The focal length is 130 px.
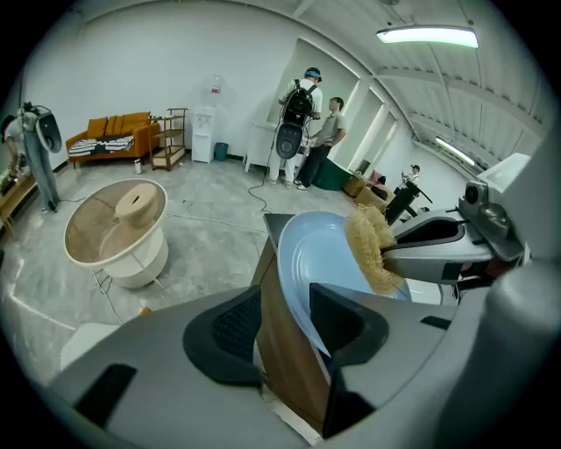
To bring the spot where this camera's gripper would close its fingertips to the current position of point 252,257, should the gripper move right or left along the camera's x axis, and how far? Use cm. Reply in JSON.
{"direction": "left", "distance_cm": 22.8}

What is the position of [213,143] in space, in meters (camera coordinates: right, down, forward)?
(-1.059, -1.212, 1.723)

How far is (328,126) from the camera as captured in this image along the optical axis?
1.554 metres

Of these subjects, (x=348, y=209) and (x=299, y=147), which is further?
(x=348, y=209)

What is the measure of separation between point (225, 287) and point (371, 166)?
4.468 m

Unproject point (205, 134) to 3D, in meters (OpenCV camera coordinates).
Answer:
(-1.053, -1.201, 1.468)

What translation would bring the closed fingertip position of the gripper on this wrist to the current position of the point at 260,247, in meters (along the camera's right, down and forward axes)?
(-0.182, 0.156, 0.939)

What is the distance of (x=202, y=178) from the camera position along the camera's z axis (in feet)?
4.748

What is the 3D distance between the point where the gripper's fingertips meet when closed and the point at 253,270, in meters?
0.847

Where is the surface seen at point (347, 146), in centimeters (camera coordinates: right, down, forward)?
(156.3, -180.3, 273.1)

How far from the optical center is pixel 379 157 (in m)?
3.103

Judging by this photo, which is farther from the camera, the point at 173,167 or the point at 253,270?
the point at 173,167

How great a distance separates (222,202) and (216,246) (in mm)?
554

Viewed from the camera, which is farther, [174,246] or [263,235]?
[263,235]

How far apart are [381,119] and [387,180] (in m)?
2.254

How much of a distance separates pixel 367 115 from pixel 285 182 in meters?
2.661

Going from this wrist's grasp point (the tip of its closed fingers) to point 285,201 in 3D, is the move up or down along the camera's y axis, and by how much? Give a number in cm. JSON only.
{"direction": "up", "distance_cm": 32.7}

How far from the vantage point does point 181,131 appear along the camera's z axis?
1.395m

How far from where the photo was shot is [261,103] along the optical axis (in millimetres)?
1627

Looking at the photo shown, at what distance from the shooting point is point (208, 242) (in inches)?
35.58

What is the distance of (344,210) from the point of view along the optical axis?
2.245 meters

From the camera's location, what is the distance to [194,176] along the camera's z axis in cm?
141.1

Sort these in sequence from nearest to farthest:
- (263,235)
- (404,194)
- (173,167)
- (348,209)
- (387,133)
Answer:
(404,194), (263,235), (173,167), (348,209), (387,133)

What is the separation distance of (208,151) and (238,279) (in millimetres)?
1825

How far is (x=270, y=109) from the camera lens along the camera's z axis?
1736mm

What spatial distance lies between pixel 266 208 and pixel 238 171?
0.892 metres

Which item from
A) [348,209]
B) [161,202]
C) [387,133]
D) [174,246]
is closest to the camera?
[161,202]
